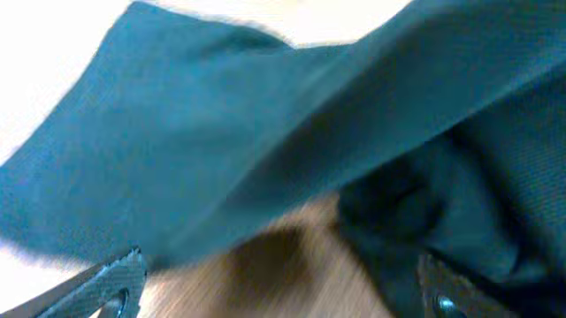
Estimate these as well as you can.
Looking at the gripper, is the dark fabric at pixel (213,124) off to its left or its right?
Left.

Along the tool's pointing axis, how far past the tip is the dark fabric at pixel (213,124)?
Approximately 10.8cm.

